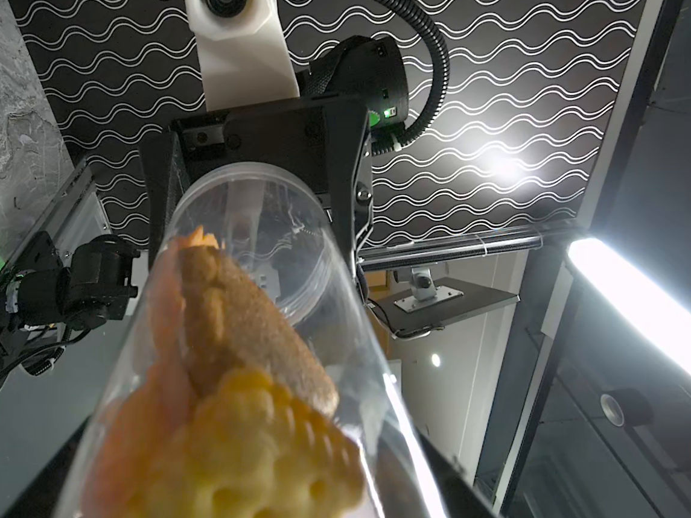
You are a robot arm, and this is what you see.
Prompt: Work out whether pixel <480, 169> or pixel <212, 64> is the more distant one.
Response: pixel <480, 169>

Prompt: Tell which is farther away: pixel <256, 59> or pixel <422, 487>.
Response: pixel <256, 59>

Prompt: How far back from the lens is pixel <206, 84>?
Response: 18.3 centimetres

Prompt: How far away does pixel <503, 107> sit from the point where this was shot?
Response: 73.3 centimetres

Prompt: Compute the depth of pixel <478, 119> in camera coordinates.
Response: 73.6 centimetres

